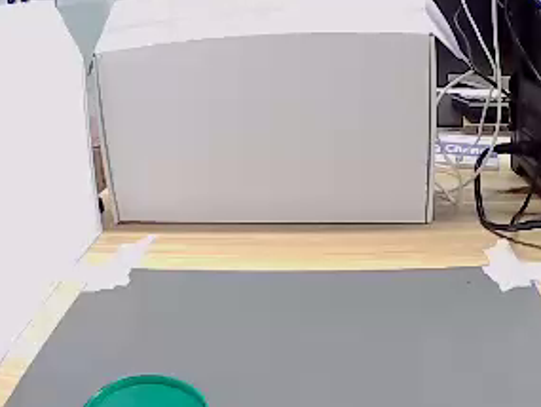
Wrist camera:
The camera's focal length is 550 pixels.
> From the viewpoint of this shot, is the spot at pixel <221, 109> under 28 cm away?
No
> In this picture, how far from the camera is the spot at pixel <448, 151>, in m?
0.710 m
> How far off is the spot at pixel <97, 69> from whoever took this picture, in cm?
51.5 cm
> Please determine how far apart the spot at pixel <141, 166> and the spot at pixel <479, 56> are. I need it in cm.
40.1 cm
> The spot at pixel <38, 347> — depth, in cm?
37.2 cm
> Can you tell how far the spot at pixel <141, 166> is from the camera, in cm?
55.5 cm
